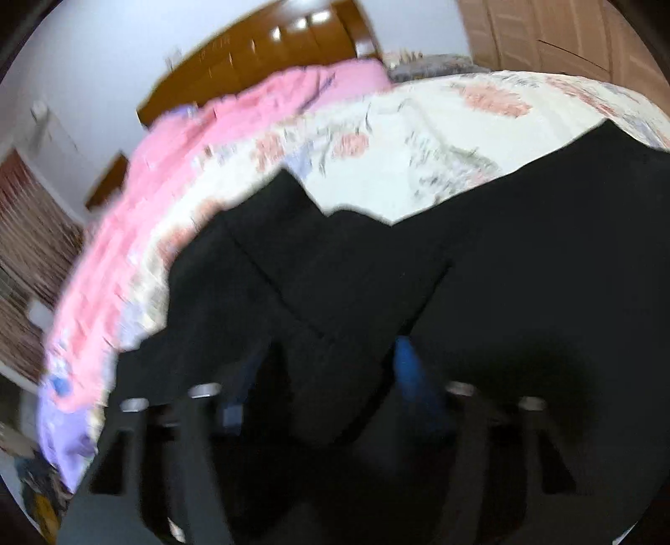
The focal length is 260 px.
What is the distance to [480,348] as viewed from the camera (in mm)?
101

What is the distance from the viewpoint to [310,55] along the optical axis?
1.054 metres

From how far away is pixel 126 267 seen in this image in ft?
1.556

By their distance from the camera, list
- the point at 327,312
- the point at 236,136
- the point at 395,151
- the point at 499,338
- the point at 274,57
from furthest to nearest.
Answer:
the point at 274,57, the point at 236,136, the point at 395,151, the point at 327,312, the point at 499,338

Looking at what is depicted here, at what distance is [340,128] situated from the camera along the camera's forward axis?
29.2cm

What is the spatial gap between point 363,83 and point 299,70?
0.460 meters

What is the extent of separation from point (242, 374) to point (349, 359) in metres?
0.056

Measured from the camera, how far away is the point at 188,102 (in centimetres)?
127.0

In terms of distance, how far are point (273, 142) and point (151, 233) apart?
0.259 meters

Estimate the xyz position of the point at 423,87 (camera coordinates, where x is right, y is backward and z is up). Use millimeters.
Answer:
(129, -283, 271)

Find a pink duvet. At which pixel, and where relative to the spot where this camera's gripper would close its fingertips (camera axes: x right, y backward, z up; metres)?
(209, 138), offset (-0.470, -0.662, 0.552)

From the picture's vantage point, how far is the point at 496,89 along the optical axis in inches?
8.94

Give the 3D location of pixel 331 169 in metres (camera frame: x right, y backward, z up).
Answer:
(-0.003, -0.248, 0.108)

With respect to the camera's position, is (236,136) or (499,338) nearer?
(499,338)

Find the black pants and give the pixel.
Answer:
[523,273]

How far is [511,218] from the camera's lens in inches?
4.74

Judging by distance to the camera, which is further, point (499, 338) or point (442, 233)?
point (442, 233)

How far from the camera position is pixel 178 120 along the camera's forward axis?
1124mm

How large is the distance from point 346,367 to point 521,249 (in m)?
0.111
